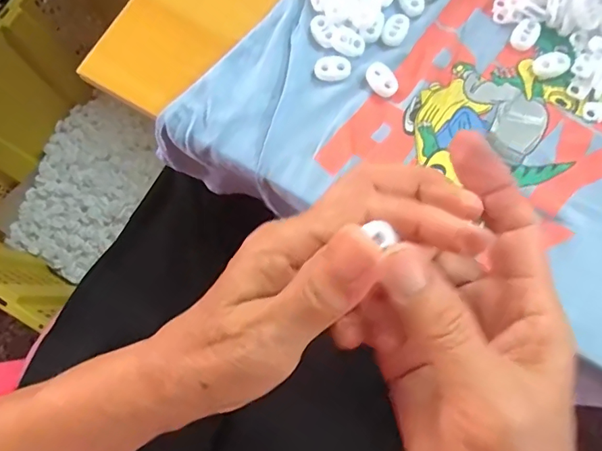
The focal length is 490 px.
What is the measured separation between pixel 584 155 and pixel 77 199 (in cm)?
73.9

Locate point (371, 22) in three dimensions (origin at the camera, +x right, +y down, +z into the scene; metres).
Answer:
(0.045, -0.130, 0.311)

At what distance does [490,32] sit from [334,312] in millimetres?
245

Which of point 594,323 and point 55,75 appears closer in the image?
point 594,323

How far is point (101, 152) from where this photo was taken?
0.819 meters

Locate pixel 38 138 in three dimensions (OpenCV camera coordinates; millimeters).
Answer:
(-432, -143, 799)

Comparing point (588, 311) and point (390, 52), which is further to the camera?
point (390, 52)

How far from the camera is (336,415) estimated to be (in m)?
0.398

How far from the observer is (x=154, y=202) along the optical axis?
454 millimetres

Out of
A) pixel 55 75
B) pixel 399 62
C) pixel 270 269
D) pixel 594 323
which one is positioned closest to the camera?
pixel 270 269

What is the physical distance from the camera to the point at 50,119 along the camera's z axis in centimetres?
80.2

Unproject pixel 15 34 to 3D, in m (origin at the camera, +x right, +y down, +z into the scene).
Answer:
(-0.394, -0.264, 0.672)

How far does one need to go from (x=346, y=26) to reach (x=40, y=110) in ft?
2.125

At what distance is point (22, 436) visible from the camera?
22.1cm

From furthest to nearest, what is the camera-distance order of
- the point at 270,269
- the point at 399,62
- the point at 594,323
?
1. the point at 399,62
2. the point at 594,323
3. the point at 270,269

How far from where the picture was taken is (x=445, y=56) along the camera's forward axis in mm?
314

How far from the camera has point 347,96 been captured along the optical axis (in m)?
0.309

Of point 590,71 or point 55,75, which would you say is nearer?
point 590,71

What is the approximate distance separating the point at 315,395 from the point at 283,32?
0.923 ft

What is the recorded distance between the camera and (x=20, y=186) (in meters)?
0.805

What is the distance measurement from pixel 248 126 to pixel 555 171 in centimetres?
19.1

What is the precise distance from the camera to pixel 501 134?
0.301 meters
